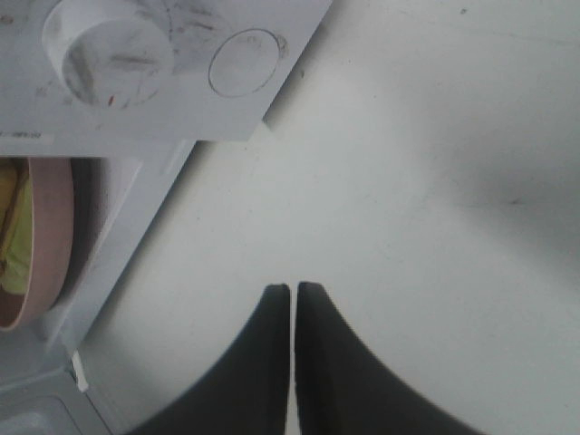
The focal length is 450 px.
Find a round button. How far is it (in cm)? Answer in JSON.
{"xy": [243, 62], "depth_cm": 19.7}
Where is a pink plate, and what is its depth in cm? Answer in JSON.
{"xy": [54, 236], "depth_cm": 28.3}
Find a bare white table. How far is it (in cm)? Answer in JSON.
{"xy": [436, 226], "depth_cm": 19.4}
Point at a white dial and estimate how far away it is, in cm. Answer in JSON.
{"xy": [110, 41], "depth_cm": 13.8}
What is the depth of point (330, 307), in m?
0.10
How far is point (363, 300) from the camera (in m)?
0.22
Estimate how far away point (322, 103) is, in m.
0.23
